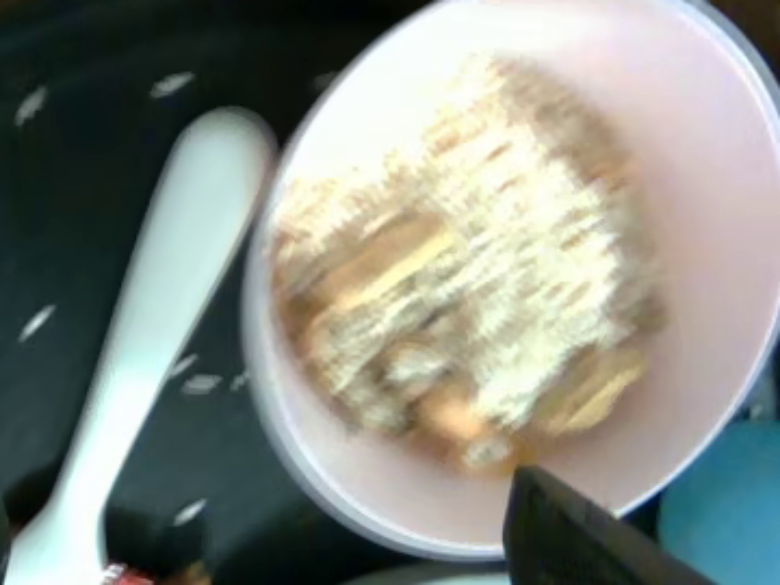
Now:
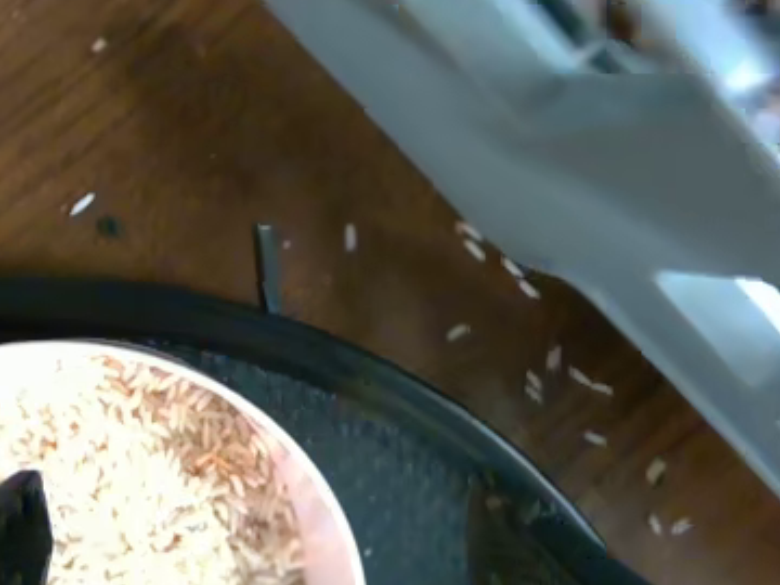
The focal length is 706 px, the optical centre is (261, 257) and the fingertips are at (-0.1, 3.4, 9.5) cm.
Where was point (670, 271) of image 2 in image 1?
out of view
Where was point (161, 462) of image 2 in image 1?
[560, 166]
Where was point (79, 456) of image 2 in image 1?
[488, 149]
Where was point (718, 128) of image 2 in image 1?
out of view
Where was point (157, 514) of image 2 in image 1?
[556, 213]
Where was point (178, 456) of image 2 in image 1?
[575, 162]
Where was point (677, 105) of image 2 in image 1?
out of view
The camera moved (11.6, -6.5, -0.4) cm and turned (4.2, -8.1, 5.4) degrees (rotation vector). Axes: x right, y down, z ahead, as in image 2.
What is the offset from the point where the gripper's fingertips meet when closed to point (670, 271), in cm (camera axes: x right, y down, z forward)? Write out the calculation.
Match in image 1: out of view, so can't triangulate
Estimated depth ≈ 12.0 cm
Right of the camera = (x - centre x) * depth / focal length = (670 - 261) * 12.0 / 706 = 7.0 cm
Down from the camera = (y - centre y) * depth / focal length = (271 - 257) * 12.0 / 706 = 0.2 cm
Offset = (right, down, depth) - fingertips = (7.0, 0.2, 12.0) - (-0.1, 3.4, 9.5) = (7.1, -3.2, 2.5) cm
Is that point where the fingertips would close? no
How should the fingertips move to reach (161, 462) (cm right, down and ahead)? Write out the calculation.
Match in image 1: (560, 166)
Lens distortion: small
Without the rotation = (560, 166) rotated by (-4.2, 8.1, -5.4) degrees = (674, 179)
Parallax in x = 674 - 161 = 513 px
Pixels from centre = 674 - 261 = 413 px
Depth = (focal length * move right - pixels from centre * move ahead) / parallax = (706 * 11.6 - 413 * (-0.4)) / 513 = (8189.6 - (-165.2)) / 513 = 8354.8 / 513 = 16.3 cm
Right of the camera = (x - centre x) * depth / focal length = (161 - 261) * 16.3 / 706 = -2.3 cm
Down from the camera = (y - centre y) * depth / focal length = (462 - 257) * 16.3 / 706 = 4.7 cm
Offset = (right, down, depth) - fingertips = (-2.3, 4.7, 16.3) - (-0.1, 3.4, 9.5) = (-2.2, 1.3, 6.8) cm
Is that point where the fingertips would close? no
